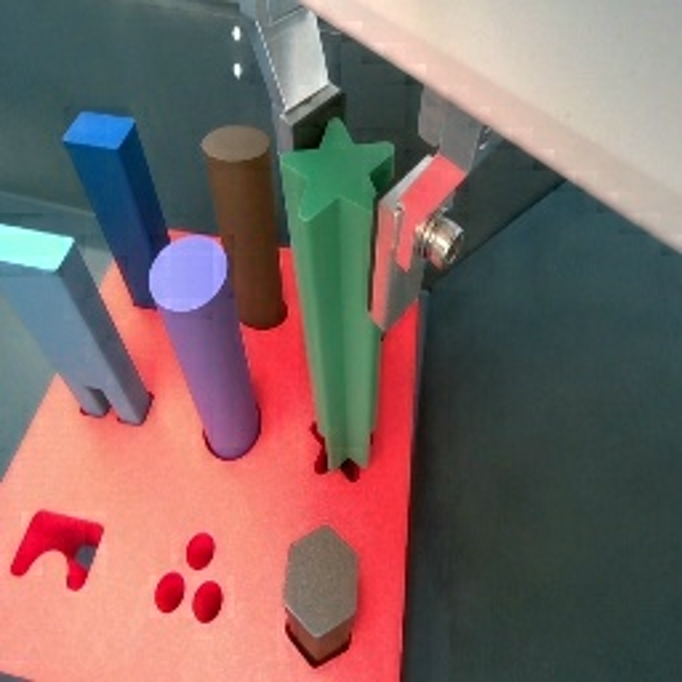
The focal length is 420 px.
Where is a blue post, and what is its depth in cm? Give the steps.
Location: (105, 150)
Endpoints: (97, 218), (155, 192)
Span in pixels = sqrt((155 - 97)^2 + (218 - 192)^2) = 64 px
Physical span ≈ 3.5 cm
Distance = focal length * physical span / span in pixels = 420 * 3.5 / 64 = 23.0 cm
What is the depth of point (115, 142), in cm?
21.1
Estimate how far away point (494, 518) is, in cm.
22.5
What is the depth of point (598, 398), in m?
0.210
